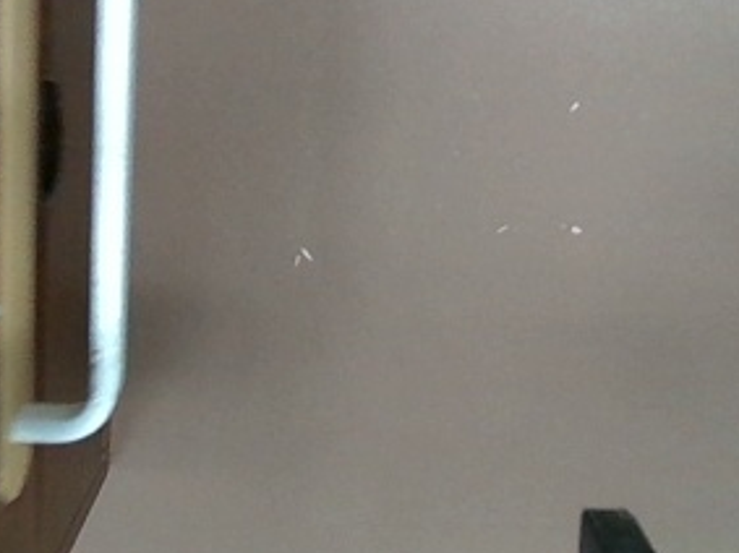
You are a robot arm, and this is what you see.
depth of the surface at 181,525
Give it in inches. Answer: about 19.4 inches
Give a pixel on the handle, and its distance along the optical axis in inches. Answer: 108,147, 10.9 inches
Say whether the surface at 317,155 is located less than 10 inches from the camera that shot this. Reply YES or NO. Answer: NO
